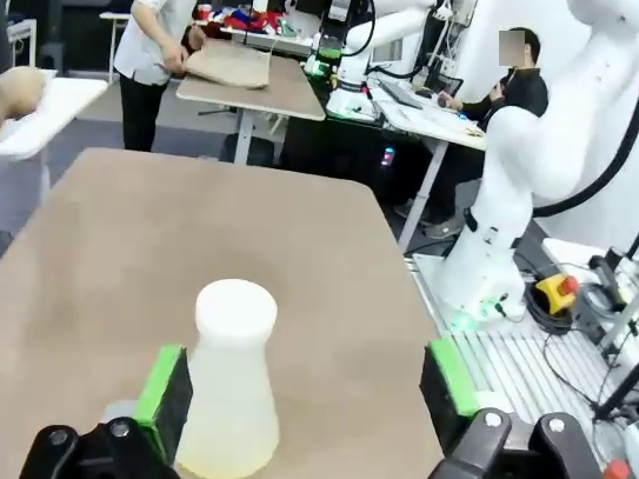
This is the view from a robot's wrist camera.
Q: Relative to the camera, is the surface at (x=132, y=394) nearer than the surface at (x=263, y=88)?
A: yes
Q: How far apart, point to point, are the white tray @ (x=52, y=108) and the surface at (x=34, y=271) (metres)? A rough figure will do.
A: Estimated: 0.67 m.
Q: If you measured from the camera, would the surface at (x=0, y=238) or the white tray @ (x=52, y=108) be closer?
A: The white tray @ (x=52, y=108) is closest.
